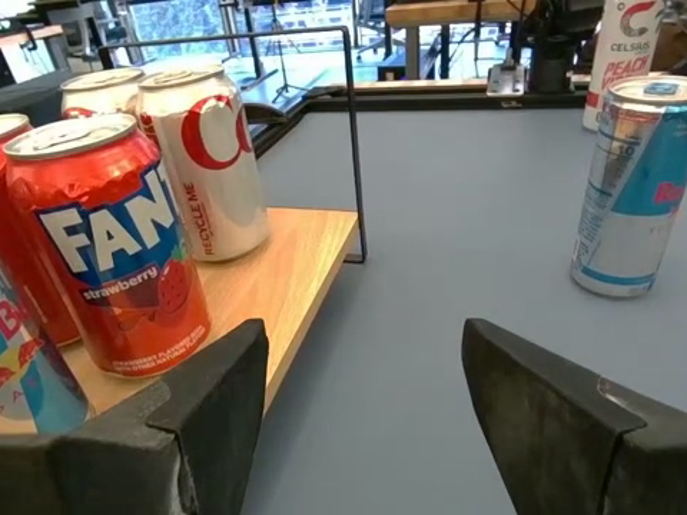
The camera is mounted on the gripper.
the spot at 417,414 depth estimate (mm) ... 259
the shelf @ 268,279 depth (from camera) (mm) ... 303
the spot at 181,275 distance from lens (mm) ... 223
